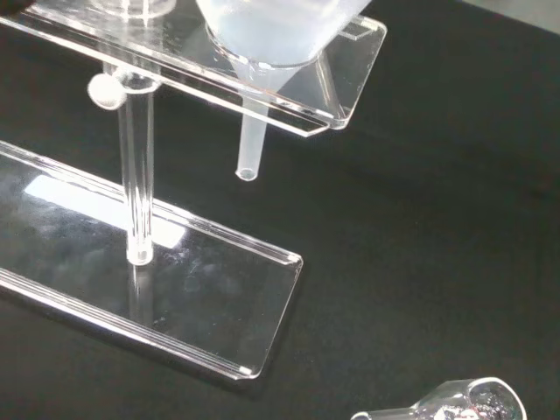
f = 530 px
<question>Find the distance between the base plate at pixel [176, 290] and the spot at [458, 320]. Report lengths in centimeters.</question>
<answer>19.1 cm</answer>
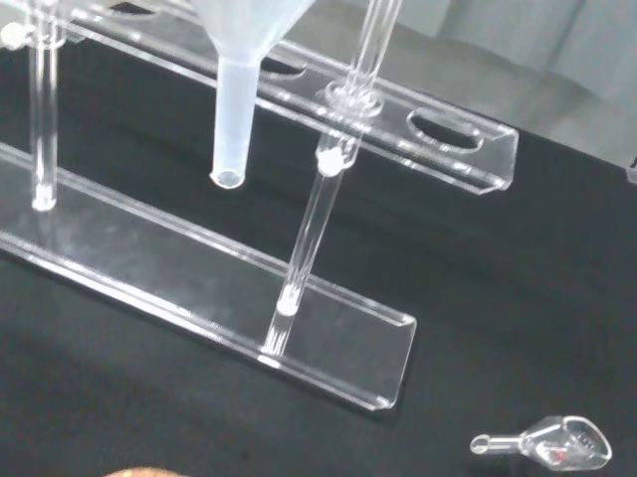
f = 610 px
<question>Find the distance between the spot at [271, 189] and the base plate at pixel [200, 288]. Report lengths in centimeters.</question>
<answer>16.7 cm</answer>
